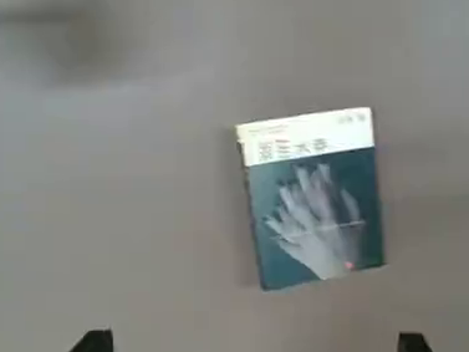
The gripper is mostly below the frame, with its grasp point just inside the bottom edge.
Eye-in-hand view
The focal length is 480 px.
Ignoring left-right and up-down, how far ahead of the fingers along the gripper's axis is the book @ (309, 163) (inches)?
17.5 in.
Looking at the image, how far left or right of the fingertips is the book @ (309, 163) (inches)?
About 1.2 in right.
